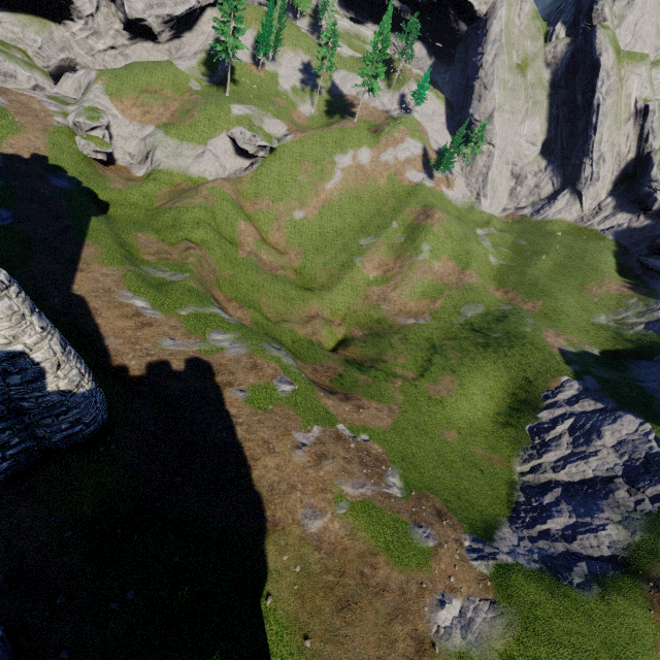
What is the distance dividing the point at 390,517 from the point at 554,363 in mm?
28439

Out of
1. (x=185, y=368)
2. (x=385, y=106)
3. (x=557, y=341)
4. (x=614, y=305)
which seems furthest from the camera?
(x=385, y=106)

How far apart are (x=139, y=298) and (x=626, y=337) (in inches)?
2209

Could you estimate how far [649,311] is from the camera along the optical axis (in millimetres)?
45250

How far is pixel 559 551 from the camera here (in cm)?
2198

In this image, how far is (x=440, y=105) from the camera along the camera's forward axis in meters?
69.2

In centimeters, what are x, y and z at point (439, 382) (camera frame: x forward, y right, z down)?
(3575, 1190, 564)

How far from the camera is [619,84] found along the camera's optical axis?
57.8 meters

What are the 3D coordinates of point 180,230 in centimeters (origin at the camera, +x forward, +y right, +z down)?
(3862, -1744, -1165)

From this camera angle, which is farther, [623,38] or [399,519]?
[623,38]

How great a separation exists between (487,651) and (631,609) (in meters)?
9.44

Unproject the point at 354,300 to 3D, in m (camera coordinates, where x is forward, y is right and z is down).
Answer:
(46.53, 3.42, -4.14)

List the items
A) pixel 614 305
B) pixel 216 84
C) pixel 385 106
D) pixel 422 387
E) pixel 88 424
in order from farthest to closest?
pixel 385 106 → pixel 216 84 → pixel 614 305 → pixel 422 387 → pixel 88 424

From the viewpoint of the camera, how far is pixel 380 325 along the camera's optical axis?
144ft

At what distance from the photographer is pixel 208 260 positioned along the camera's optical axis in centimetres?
3741

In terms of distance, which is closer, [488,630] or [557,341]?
[488,630]

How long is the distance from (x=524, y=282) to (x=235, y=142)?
1963 inches

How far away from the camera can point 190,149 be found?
4869 cm

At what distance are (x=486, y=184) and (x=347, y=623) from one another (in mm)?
71089

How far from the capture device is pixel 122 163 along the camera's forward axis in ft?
157

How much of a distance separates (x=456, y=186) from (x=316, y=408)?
58446 millimetres

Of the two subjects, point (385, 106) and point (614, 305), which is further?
point (385, 106)

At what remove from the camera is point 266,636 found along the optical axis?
1362 cm
